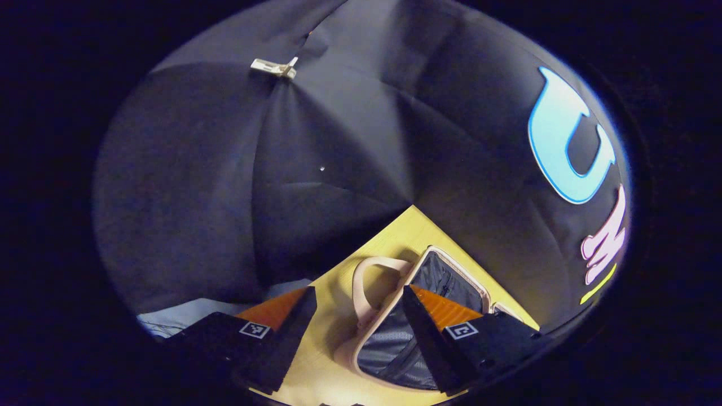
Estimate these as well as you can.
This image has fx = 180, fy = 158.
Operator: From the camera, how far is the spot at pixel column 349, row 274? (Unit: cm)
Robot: around 28.8 cm
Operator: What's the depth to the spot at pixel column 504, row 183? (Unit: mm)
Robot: around 290 mm
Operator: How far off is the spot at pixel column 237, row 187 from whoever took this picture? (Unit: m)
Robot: around 0.323 m
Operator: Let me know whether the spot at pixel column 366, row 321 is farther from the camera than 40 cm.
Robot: nope
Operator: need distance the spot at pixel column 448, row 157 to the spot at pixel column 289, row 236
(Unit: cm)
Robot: around 45.7 cm
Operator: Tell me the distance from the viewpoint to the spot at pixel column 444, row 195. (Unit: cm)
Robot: around 40.5 cm
